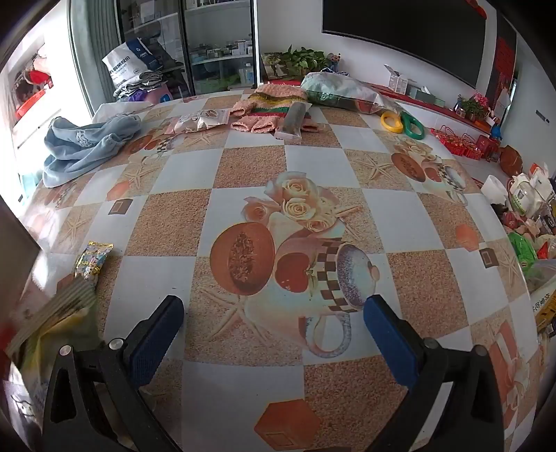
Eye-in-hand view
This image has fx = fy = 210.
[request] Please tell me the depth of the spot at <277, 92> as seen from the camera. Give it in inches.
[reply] 9.8 inches
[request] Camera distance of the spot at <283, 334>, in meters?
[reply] 0.098 meters
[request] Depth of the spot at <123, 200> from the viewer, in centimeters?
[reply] 16.3 centimeters
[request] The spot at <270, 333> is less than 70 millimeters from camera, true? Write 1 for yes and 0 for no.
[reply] 0
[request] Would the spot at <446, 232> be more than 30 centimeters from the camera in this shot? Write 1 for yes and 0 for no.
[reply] 0
